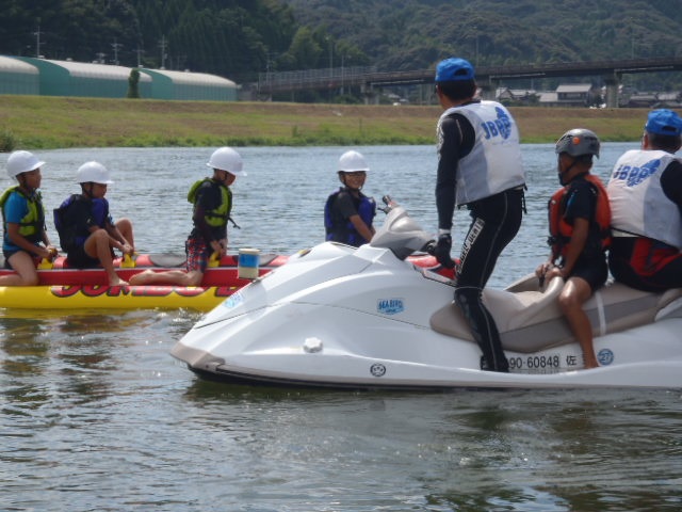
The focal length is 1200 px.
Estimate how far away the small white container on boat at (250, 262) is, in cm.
871.9
